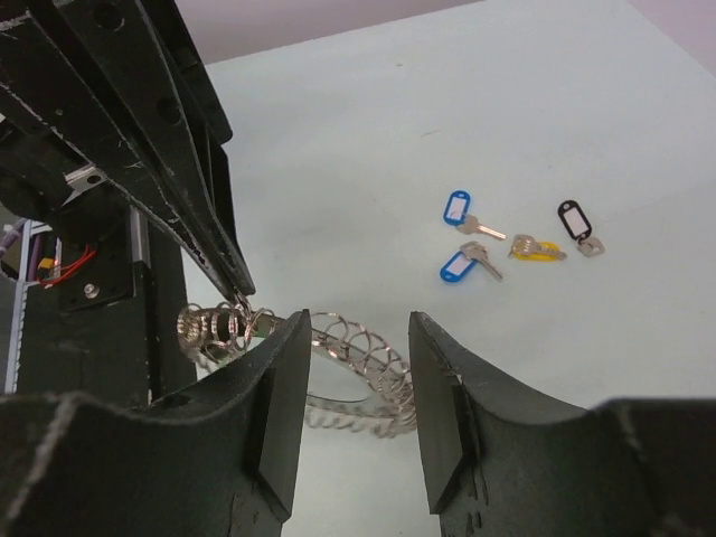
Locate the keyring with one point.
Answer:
[386, 364]

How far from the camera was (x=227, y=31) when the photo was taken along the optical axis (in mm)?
633

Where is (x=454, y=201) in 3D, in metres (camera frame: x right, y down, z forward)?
(0.100, -0.075, 0.477)

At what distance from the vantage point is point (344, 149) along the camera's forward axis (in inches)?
20.74

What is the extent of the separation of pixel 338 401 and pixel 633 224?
353 millimetres

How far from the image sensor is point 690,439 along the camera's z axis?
0.032 meters

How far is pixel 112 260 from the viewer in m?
0.452

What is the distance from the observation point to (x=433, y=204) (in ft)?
1.574

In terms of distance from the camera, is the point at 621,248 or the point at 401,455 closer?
the point at 401,455

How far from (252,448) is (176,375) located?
370mm

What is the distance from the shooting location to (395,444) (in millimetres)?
359

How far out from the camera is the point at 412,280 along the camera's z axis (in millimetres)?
434

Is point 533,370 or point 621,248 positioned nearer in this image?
point 533,370

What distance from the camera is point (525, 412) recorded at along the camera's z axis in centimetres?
6.6

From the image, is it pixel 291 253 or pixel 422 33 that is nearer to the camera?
pixel 291 253

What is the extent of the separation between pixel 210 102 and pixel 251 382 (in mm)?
159

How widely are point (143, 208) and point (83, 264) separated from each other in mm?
346

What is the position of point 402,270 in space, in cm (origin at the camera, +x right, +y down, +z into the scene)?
(3.9, -0.1, 44.1)
